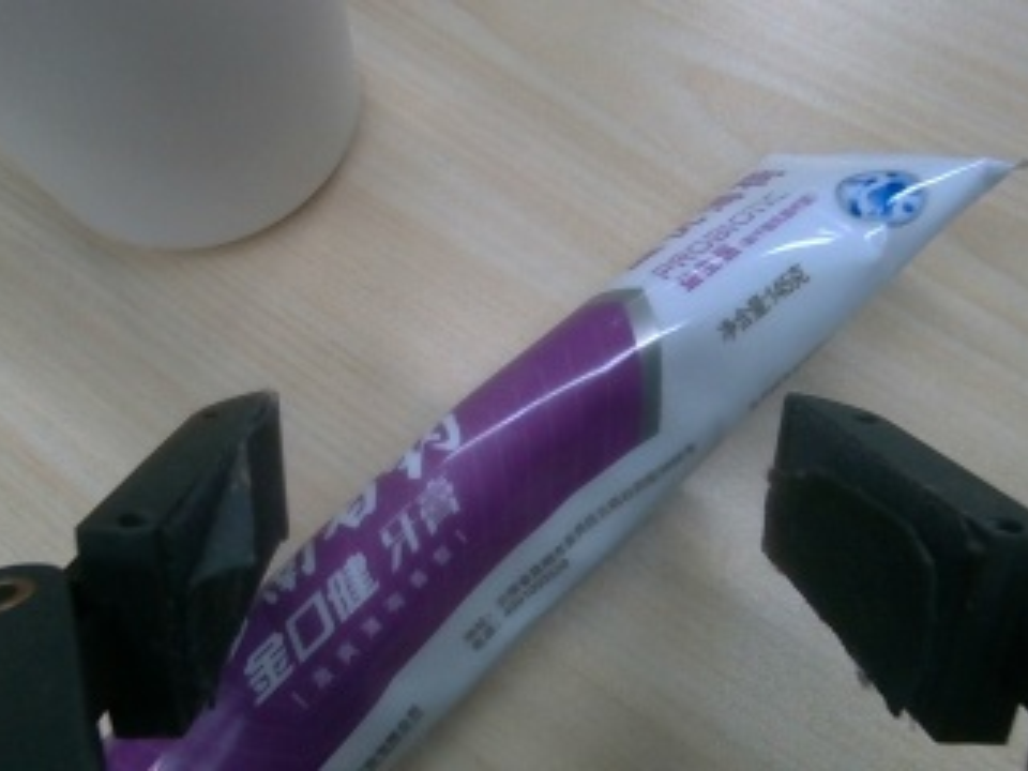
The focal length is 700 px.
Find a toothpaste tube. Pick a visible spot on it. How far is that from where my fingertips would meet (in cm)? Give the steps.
Where the fingertips would meet: pixel (516, 425), depth ≈ 11.2 cm
Toothpaste tube: pixel (531, 480), depth ≈ 10.3 cm
Forward = object depth - fingertip depth = 10.3 - 11.2 = -0.9 cm
Right of the fingertips ≈ 0.2 cm
Down from the fingertips ≈ 0.7 cm
Straight-line distance = sqrt(forward^2 + right^2 + down^2) = sqrt((-0.9)^2 + 0.2^2 + 0.7^2) = 1.2 cm
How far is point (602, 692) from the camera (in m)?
0.119
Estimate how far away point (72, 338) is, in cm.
14.2
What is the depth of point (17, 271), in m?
0.148
